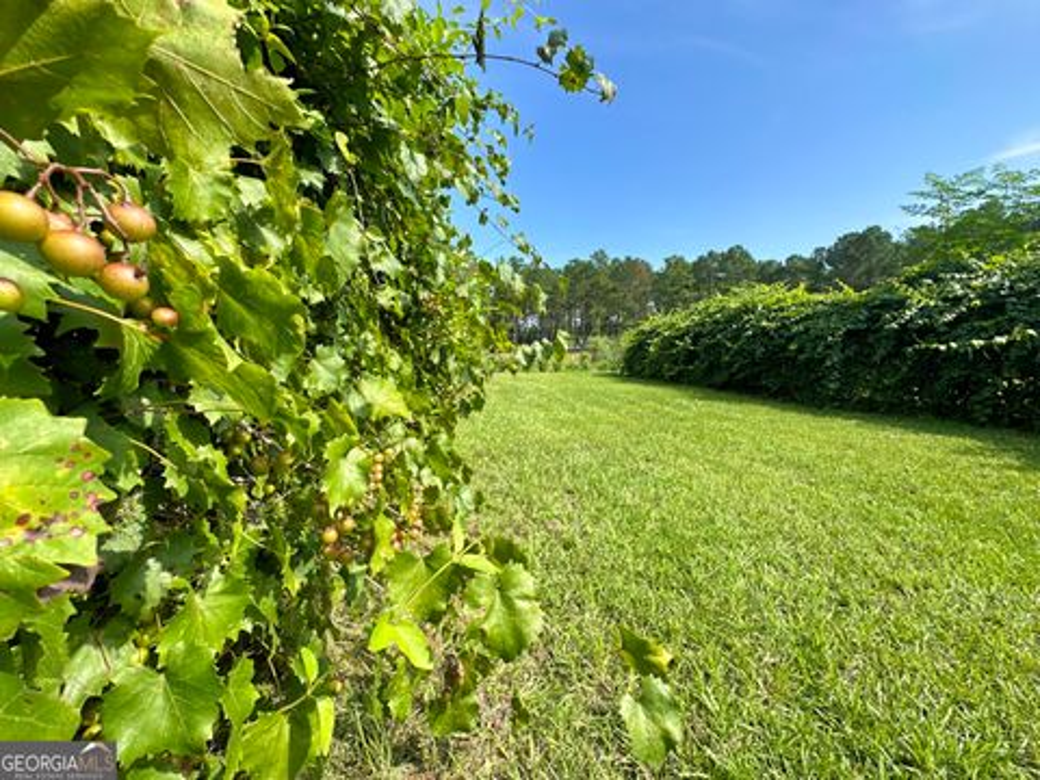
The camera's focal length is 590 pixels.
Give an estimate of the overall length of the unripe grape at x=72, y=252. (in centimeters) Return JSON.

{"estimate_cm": 2.6}

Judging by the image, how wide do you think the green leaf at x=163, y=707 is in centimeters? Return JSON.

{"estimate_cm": 7.1}

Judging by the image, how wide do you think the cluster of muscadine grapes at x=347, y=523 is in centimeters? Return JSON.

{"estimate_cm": 10.7}

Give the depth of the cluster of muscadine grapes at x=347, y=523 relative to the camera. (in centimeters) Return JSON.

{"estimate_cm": 54.0}

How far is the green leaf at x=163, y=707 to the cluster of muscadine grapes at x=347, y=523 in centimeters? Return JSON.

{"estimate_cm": 21.1}

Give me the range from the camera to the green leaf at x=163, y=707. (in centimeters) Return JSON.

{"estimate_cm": 34.4}

